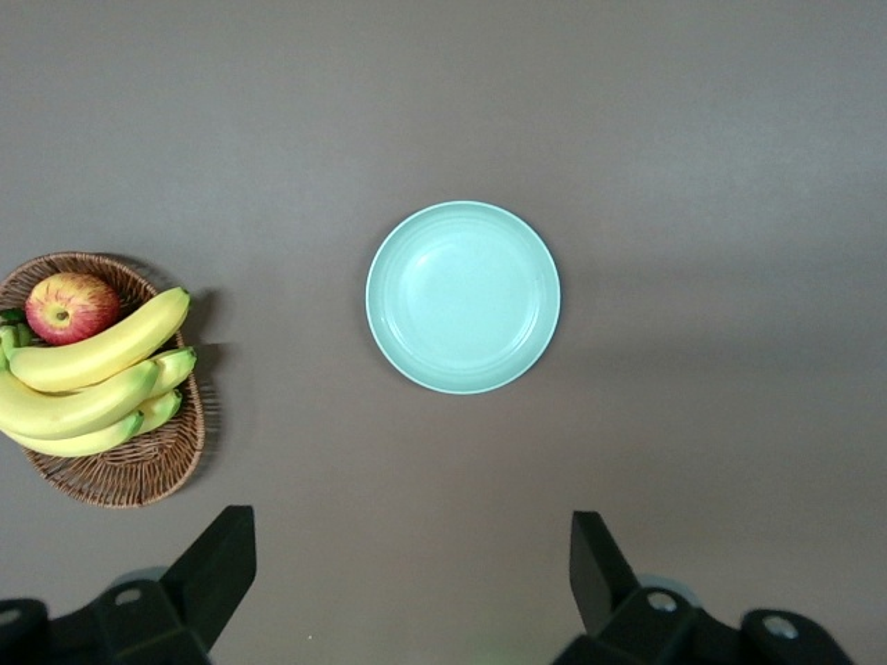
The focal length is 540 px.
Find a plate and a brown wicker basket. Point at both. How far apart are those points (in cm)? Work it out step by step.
Plate: pixel (463, 284), depth ≈ 56.8 cm
Brown wicker basket: pixel (130, 477), depth ≈ 60.0 cm
Gap in the image plane ≈ 43.0 cm
Depth gap = 60.0 − 56.8 = 3.2 cm
Straight-line distance = √(gap in the image plane² + depth gap²) = √(43.0² + 3.2²) = 43.1 cm
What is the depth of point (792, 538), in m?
0.63
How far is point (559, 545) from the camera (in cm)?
63.2
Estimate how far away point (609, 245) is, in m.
0.56
